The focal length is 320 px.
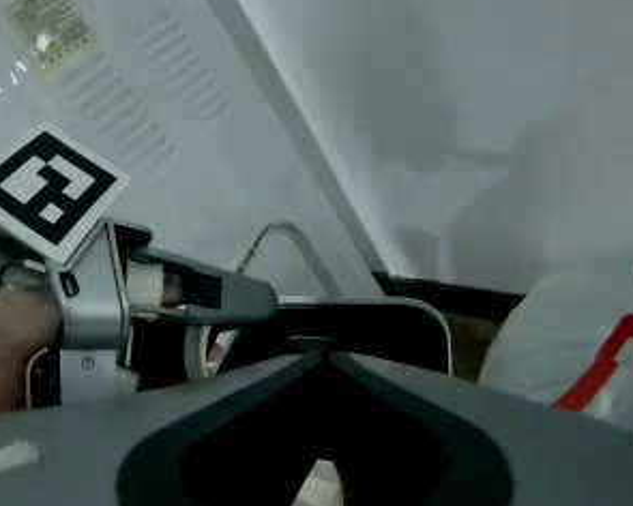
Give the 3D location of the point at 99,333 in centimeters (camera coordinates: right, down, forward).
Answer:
(-9.5, 3.7, 13.0)

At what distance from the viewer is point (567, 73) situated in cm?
19.4

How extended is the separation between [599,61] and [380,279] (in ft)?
1.675

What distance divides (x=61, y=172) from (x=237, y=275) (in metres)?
0.114

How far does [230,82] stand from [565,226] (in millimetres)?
420

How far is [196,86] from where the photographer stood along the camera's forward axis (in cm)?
29.3

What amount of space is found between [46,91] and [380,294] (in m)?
0.589

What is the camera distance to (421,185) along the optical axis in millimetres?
395

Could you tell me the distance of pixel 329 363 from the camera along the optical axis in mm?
105

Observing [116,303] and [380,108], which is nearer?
[116,303]

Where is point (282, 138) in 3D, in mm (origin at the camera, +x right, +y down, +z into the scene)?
(-44, -141, 383)

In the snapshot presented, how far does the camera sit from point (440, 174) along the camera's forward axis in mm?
364

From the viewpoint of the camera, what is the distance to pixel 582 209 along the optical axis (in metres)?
0.288

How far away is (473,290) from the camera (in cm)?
52.6

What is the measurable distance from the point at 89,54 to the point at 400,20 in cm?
27.5

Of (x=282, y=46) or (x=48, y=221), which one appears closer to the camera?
(x=48, y=221)

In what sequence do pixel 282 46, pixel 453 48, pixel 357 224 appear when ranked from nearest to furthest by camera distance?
pixel 453 48 → pixel 282 46 → pixel 357 224

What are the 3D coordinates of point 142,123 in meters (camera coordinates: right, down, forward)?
(-0.165, -0.117, 0.269)

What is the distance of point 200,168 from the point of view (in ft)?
1.059

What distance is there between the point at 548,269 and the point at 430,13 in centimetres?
36.7

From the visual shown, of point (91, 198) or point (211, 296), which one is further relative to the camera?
point (211, 296)

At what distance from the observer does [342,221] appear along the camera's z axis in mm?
505

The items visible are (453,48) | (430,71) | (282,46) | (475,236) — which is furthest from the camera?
(475,236)
